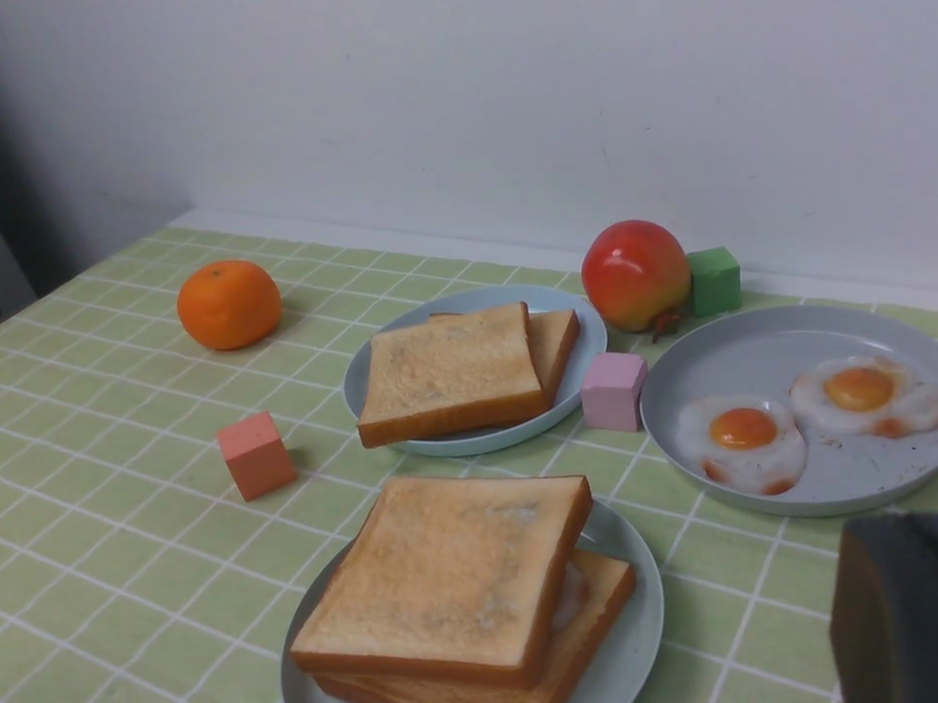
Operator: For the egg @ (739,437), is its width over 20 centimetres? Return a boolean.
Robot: false
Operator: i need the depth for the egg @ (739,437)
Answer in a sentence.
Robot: The distance between the lens and the egg @ (739,437) is 51.4 centimetres.
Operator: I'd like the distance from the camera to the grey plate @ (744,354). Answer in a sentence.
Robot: The camera's distance to the grey plate @ (744,354) comes out to 58.8 centimetres.
